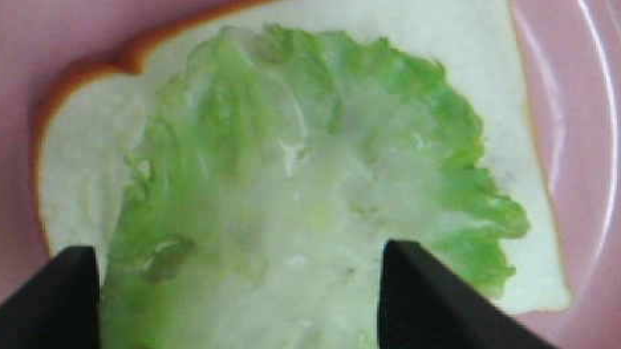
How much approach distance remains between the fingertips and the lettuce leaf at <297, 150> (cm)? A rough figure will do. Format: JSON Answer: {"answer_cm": 4}
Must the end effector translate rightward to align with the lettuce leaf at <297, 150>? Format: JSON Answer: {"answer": true}
